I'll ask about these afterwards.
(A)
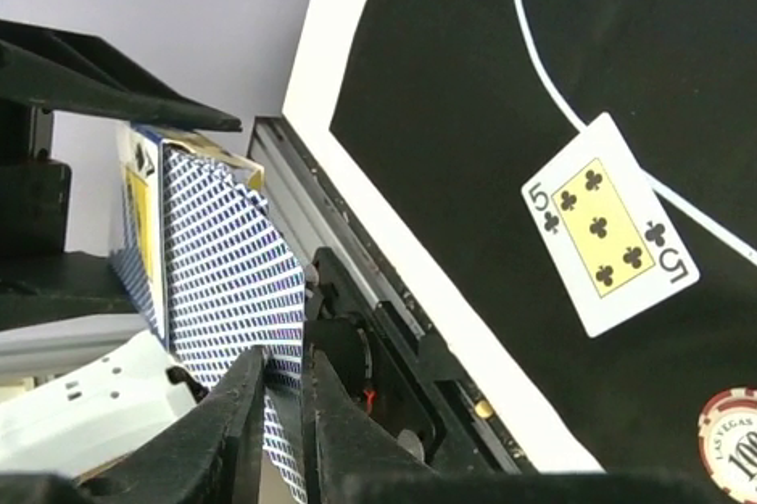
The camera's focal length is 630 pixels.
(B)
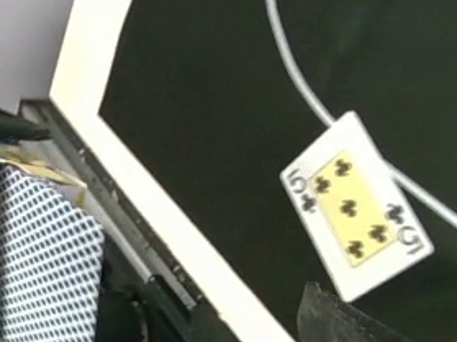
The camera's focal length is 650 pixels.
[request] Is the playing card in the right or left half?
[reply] Right
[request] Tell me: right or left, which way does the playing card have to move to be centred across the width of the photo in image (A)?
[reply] Left
